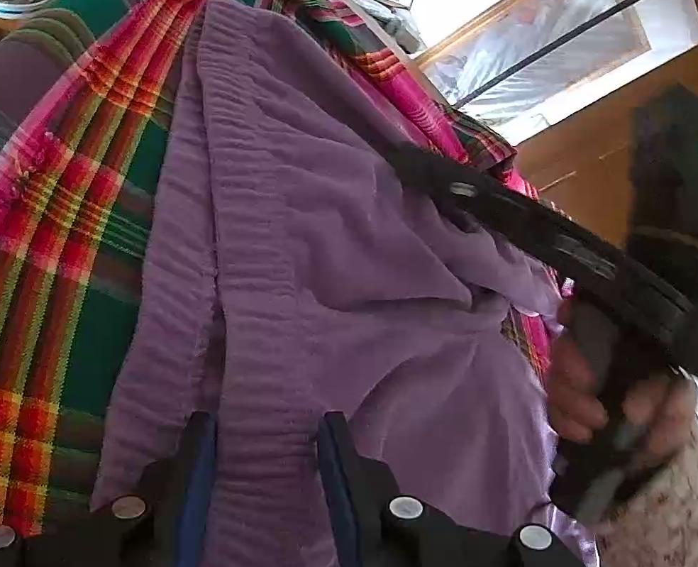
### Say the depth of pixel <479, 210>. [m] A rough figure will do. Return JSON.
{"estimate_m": 0.17}

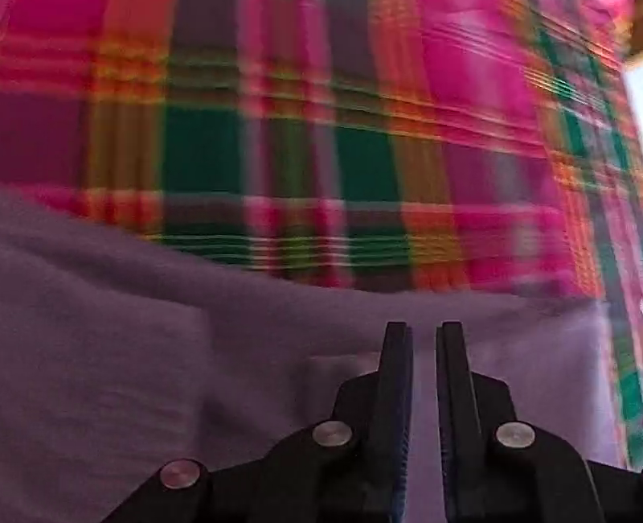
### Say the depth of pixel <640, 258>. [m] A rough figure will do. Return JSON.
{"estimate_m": 0.33}

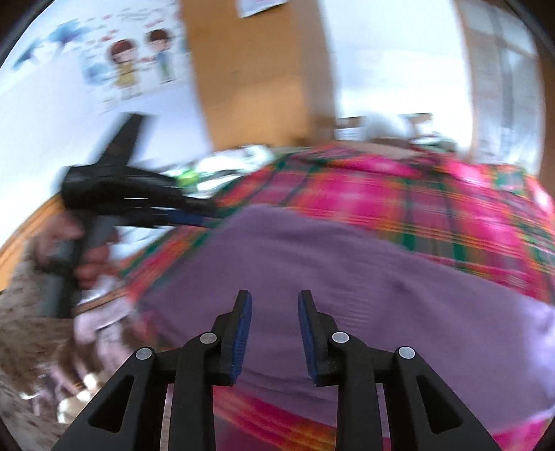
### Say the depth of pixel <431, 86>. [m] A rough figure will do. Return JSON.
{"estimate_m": 0.93}

